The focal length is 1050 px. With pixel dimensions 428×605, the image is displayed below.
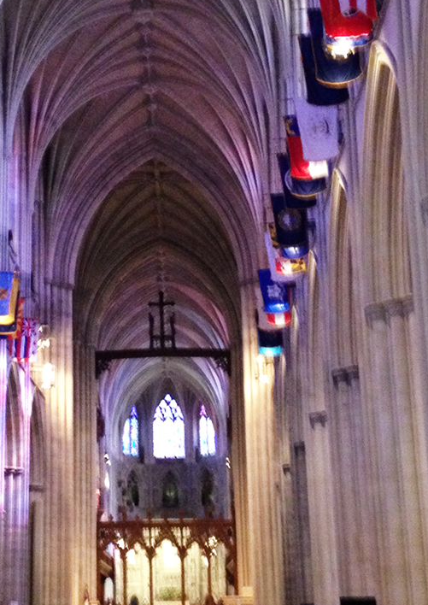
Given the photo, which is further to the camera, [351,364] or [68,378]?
[68,378]

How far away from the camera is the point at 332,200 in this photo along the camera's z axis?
21289mm

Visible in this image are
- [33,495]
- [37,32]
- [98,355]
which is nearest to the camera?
[37,32]

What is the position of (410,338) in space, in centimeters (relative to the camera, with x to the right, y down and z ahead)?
(303, 56, 1636)

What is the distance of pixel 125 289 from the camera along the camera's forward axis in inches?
2273

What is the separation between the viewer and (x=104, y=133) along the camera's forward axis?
41312mm

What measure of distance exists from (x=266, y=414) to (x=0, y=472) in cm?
1112

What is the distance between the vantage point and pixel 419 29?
13.0 m

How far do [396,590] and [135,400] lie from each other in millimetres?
58027

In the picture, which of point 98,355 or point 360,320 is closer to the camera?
point 360,320

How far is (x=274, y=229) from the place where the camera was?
24411 millimetres

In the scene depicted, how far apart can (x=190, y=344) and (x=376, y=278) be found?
52354 mm

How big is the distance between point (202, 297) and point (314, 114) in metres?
40.9

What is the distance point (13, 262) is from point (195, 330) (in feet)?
111

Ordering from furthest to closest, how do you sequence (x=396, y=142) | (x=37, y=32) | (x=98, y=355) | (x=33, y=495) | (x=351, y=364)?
(x=98, y=355)
(x=33, y=495)
(x=37, y=32)
(x=351, y=364)
(x=396, y=142)

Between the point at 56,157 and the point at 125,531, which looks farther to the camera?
the point at 125,531

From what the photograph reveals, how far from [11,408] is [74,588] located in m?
11.1

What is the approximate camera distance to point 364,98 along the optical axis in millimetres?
17023

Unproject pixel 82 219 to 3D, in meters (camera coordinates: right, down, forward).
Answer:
(-5.37, -3.39, 42.80)

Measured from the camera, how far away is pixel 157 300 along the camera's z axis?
61.7m

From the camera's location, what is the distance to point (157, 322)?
217ft

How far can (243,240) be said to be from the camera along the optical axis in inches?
1674

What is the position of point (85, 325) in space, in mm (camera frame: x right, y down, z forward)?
(-6084, 1070, 49331)
